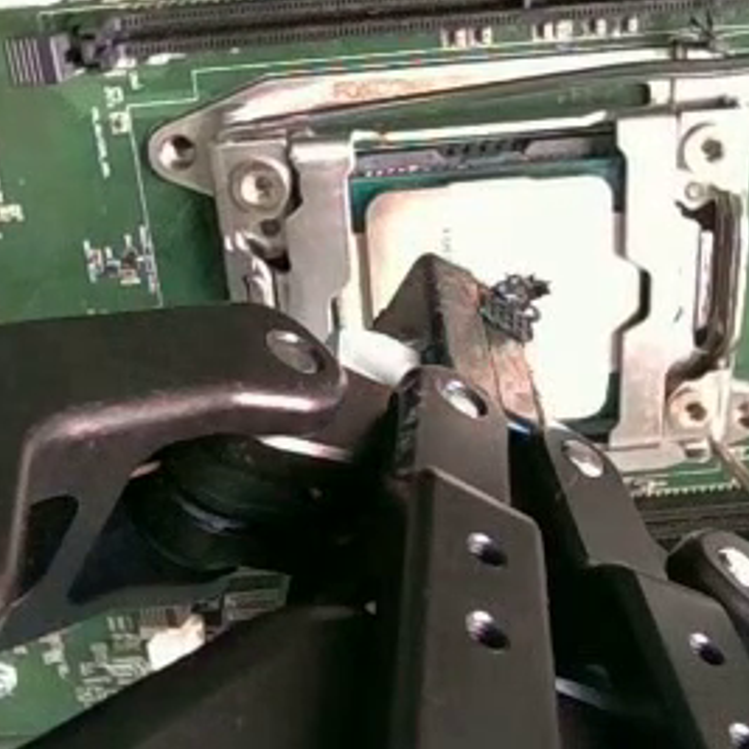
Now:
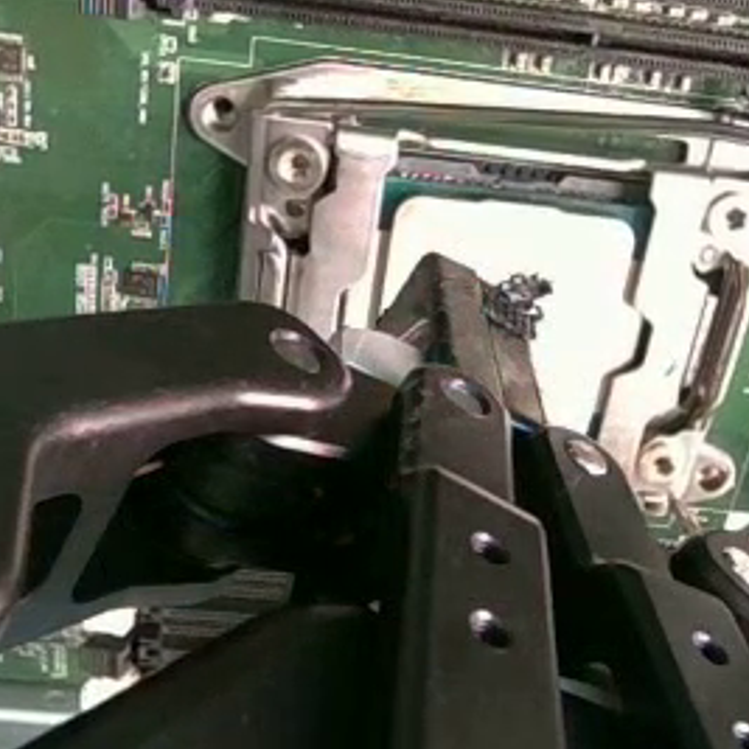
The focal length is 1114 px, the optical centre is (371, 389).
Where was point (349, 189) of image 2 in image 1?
[315, 199]
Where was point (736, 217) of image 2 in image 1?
[712, 148]
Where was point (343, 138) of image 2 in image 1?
[299, 151]
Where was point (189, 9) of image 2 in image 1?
[122, 59]
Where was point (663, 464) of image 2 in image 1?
[694, 409]
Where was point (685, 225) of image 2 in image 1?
[661, 167]
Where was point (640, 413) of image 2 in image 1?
[658, 364]
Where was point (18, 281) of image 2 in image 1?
hidden
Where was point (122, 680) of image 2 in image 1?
hidden
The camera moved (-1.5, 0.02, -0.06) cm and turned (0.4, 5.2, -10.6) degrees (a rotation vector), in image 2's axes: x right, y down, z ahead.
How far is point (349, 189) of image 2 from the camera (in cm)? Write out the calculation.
In image 1: (315, 199)
Lens distortion: small
Corrected for the turn = (315, 199) rotated by (-0.4, -5.2, 10.6) degrees = (249, 189)
Disparity in x = 249 - 349 = -100 px
Pixels from centre = 249 - 371 = -122 px
Depth = (focal length * move right - pixels from centre * move ahead) / disparity = (1114 * (-1.5) - (-122) * (-0.06)) / (-100) = (-1671 - 7.32) / (-100) = -1678.32 / (-100) = 16.8 cm
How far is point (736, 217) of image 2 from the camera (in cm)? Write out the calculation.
In image 1: (712, 148)
Lens distortion: small
Corrected for the turn = (712, 148) rotated by (-0.4, -5.2, 10.6) degrees = (641, 218)
Disparity in x = 641 - 736 = -95 px
Pixels from centre = 641 - 371 = 270 px
Depth = (focal length * move right - pixels from centre * move ahead) / disparity = (1114 * (-1.5) - 270 * (-0.06)) / (-95) = (-1671 - (-16.2)) / (-95) = -1654.8 / (-95) = 17.4 cm
